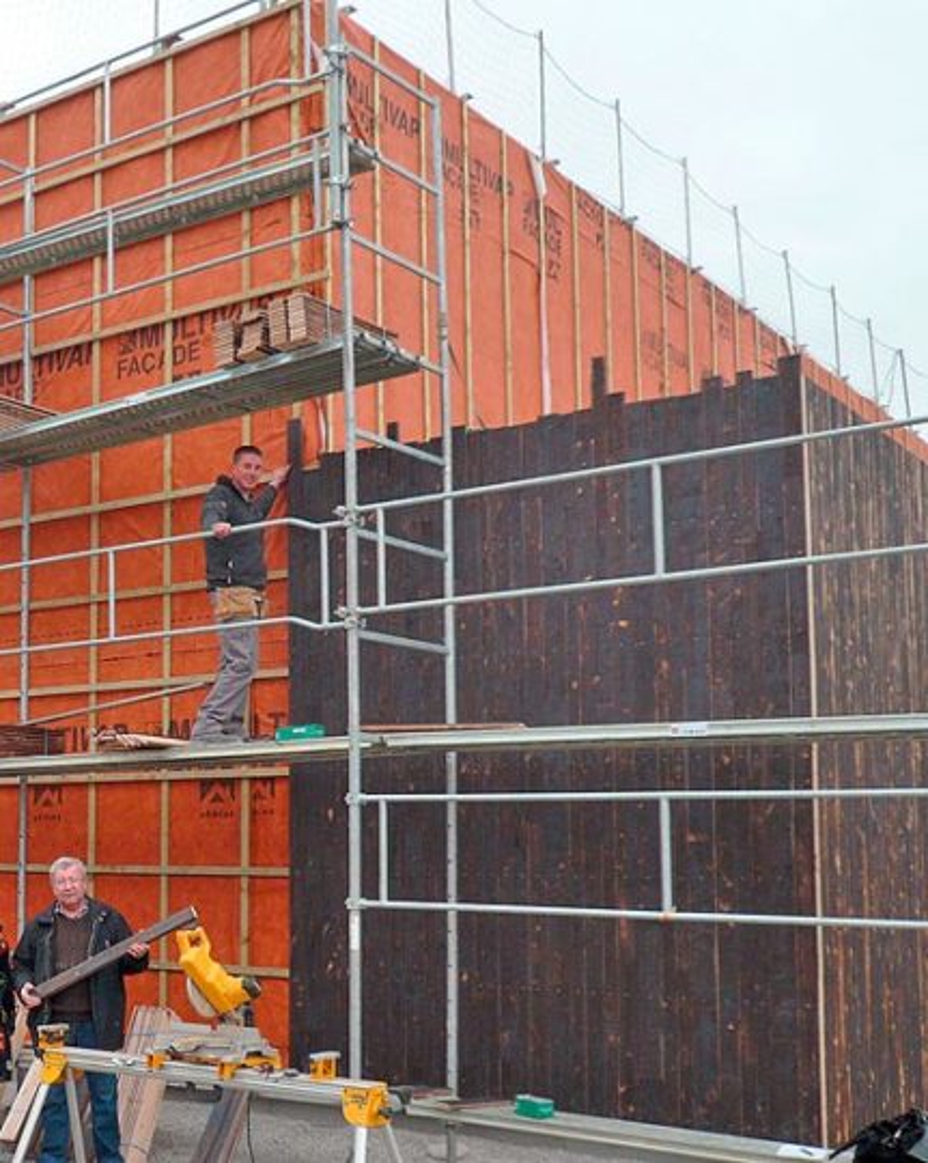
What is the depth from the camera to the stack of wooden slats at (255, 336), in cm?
967.2
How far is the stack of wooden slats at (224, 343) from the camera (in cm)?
982.8
